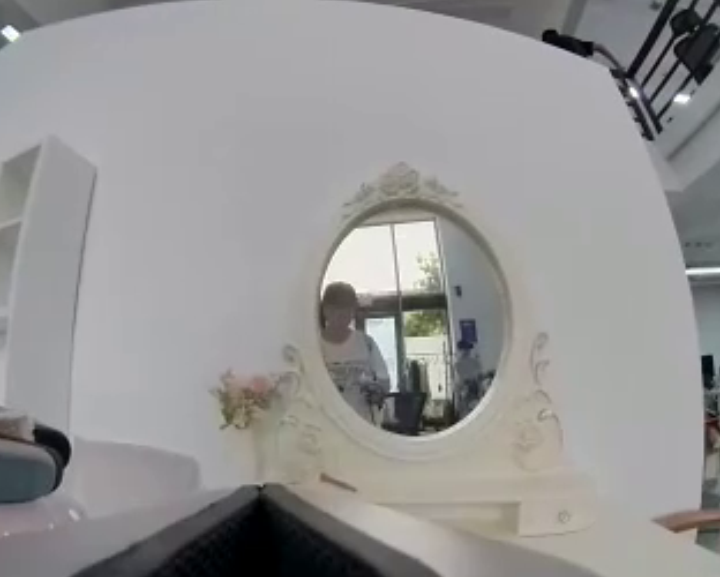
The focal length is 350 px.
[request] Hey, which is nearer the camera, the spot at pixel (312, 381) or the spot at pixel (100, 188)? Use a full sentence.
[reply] Of the spot at pixel (312, 381) and the spot at pixel (100, 188), nearest the camera position is the spot at pixel (312, 381).
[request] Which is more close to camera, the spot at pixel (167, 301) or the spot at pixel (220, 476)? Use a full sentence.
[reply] Of the spot at pixel (167, 301) and the spot at pixel (220, 476), the shallower in depth is the spot at pixel (220, 476).
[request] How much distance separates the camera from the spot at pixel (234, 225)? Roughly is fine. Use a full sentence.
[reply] The camera's distance to the spot at pixel (234, 225) comes out to 949 mm.
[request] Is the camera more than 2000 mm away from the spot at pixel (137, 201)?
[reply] No
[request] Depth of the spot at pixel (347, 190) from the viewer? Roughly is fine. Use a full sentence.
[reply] Measured from the camera, the spot at pixel (347, 190) is 943 mm away.
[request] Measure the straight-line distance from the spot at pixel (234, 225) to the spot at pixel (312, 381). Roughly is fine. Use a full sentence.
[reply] Going straight from the spot at pixel (234, 225) to the spot at pixel (312, 381) covers 499 mm.
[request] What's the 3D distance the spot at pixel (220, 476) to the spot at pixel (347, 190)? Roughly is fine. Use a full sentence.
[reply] A straight line from the spot at pixel (220, 476) to the spot at pixel (347, 190) would be 837 mm long.
